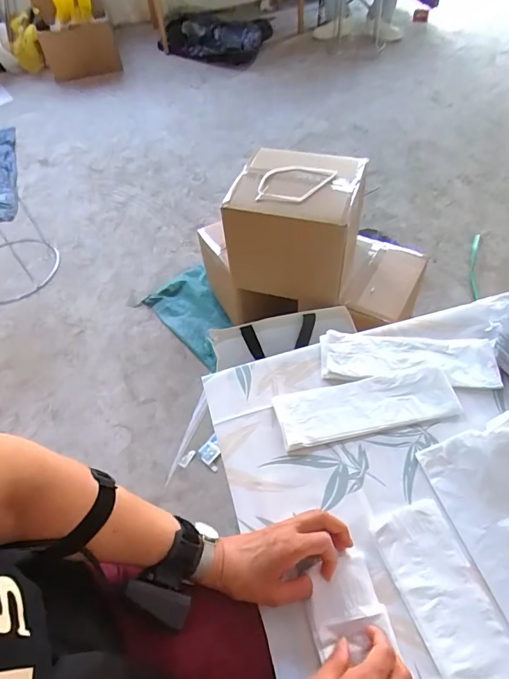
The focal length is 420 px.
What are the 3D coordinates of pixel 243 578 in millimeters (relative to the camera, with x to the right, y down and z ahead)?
(-11, 251, 445)

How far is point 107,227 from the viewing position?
179.2cm

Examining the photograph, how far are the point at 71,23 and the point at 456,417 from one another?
2.717m

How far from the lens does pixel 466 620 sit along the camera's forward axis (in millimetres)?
459

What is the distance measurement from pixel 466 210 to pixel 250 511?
5.416ft

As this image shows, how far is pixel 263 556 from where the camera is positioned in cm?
44.7

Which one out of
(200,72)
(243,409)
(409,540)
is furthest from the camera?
(200,72)

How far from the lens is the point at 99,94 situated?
231.0cm

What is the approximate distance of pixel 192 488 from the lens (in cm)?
110.6

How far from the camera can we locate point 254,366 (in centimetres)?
67.1

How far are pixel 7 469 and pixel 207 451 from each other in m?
0.838

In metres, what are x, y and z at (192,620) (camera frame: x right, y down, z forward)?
(-0.066, 0.296, 0.447)

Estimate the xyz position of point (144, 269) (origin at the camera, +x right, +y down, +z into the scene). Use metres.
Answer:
(-0.433, -0.274, 1.663)

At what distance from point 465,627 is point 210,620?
0.274m

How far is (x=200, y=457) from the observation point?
44.86 inches

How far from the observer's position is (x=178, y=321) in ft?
4.741

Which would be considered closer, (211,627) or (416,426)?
(211,627)

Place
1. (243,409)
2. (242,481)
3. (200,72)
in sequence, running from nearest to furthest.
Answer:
(242,481) < (243,409) < (200,72)

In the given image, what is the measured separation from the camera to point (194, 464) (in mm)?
1133

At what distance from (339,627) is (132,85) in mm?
2746

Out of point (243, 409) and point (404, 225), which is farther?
point (404, 225)

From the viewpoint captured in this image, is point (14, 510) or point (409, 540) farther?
point (409, 540)

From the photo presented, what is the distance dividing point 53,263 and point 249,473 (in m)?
1.484
